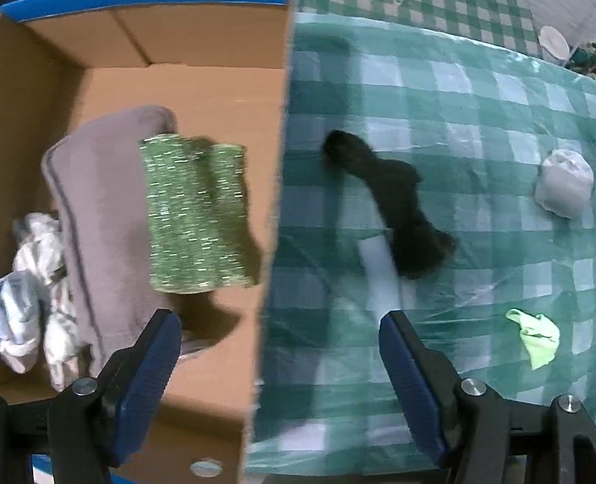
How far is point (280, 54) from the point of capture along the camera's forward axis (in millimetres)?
238

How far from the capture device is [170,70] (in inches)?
10.28

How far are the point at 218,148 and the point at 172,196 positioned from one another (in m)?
0.06

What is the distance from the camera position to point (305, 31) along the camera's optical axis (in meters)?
0.27

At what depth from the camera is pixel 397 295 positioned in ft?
0.84

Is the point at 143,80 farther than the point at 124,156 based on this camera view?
Yes

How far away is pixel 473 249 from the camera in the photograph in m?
0.26

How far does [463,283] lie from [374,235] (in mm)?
83

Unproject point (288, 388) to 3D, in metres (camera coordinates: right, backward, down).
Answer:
(-0.006, -0.253, 0.110)

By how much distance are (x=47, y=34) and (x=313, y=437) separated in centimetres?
38.5

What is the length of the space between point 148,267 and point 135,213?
0.04m

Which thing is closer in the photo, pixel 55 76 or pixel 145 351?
pixel 145 351

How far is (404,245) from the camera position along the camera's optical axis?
0.786 ft

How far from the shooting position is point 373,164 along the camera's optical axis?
241mm

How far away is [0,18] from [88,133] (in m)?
0.12

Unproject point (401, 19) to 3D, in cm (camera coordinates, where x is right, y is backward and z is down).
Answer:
(22.4, -62.3, -45.9)

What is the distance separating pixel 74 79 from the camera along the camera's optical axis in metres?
0.26

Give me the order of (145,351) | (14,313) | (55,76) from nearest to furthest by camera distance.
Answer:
1. (145,351)
2. (14,313)
3. (55,76)

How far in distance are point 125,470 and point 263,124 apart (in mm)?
260

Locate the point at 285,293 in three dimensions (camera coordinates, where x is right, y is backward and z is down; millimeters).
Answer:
(-9, -257, 37)

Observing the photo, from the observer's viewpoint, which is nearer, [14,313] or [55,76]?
[14,313]

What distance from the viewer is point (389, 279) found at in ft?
0.83

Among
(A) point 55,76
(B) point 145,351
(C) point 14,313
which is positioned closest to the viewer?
(B) point 145,351
